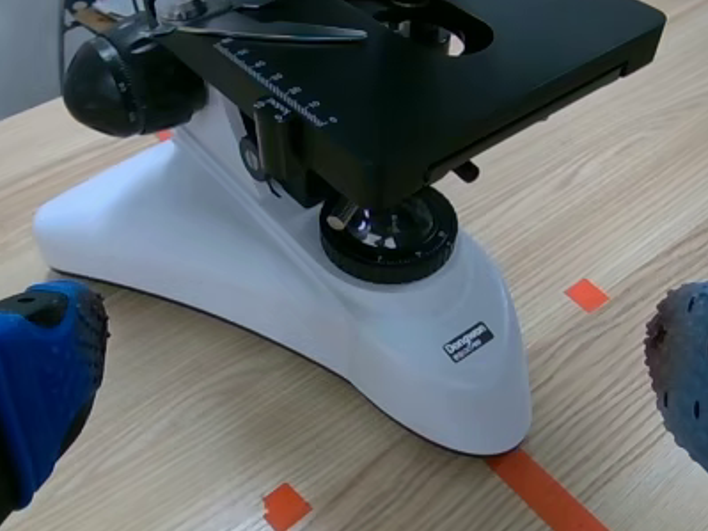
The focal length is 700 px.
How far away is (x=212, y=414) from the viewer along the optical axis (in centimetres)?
35.4

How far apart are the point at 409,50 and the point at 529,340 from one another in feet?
0.670

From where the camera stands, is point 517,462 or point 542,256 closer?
point 517,462

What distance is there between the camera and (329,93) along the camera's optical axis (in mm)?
228

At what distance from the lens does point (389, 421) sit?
1.157 ft

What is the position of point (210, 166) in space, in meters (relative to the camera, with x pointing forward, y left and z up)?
(0.367, 0.075, 0.052)

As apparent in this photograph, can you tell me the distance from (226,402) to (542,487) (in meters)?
0.163

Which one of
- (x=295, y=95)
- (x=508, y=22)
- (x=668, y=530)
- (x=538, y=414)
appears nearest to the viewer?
(x=295, y=95)

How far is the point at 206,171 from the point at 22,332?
0.297 metres

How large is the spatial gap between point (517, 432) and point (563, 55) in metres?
0.171

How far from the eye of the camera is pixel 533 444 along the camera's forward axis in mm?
345

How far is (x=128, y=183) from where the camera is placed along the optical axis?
0.401 metres

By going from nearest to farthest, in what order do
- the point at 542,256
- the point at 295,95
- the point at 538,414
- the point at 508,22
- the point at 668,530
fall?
the point at 295,95 < the point at 508,22 < the point at 668,530 < the point at 538,414 < the point at 542,256

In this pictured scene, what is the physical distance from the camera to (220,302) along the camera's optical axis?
0.366 meters

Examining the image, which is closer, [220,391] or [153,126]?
[153,126]

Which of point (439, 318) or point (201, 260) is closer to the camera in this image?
point (439, 318)

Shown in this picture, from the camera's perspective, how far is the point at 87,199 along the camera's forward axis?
0.405m

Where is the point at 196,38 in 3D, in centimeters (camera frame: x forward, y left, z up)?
(25.8, 5.8, 8.3)

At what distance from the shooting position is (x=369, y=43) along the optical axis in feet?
0.802

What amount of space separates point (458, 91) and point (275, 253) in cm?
15.0

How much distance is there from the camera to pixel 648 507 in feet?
1.057

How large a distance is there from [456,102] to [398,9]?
6.7 centimetres

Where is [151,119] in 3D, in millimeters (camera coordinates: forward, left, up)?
(321, 93, 66)
